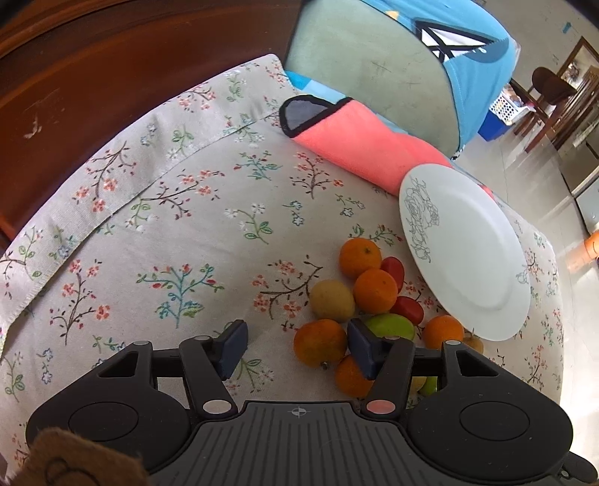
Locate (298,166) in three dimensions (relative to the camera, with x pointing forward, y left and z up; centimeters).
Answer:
(25.2, 0.1, 8.6)

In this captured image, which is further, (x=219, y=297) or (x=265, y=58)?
(x=265, y=58)

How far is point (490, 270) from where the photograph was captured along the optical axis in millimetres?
252

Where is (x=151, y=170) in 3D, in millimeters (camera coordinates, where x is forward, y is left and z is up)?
(202, 124, 74)

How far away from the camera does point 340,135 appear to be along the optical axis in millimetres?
254

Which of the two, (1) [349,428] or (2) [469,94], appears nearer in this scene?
(1) [349,428]

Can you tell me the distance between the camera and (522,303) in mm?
236

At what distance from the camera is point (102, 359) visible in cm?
13.3

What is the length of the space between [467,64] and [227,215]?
364 millimetres

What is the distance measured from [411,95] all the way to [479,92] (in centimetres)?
10.5

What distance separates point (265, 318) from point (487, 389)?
0.14 metres

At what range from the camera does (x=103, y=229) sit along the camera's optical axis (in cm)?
17.4

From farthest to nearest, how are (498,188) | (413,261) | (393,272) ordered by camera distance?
(498,188)
(413,261)
(393,272)

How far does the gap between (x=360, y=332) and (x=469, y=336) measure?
0.13 meters

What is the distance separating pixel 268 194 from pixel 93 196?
0.14m

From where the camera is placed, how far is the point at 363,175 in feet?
0.86

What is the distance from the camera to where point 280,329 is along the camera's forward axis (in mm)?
175

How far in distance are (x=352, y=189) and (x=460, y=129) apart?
24.2cm

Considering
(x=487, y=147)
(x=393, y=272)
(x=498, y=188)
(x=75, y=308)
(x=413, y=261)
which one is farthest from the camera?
(x=487, y=147)

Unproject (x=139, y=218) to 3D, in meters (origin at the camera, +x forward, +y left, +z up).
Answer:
(0.186, 0.122, 0.030)

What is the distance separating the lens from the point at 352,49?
1.069 feet

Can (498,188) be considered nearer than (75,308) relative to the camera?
No

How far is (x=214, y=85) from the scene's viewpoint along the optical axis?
23.7cm
